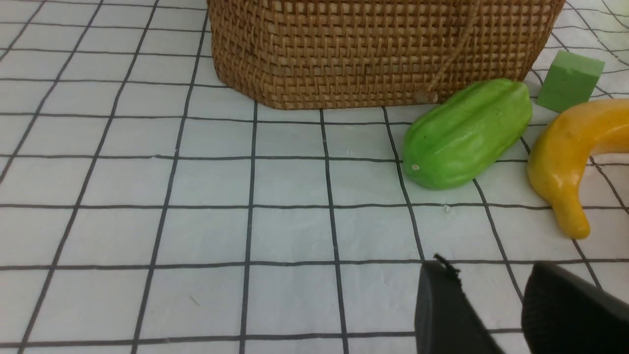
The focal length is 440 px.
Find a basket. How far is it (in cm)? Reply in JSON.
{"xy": [311, 54], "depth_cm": 29.8}
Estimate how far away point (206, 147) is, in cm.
29.2
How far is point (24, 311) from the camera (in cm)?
20.6
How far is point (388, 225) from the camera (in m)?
0.259
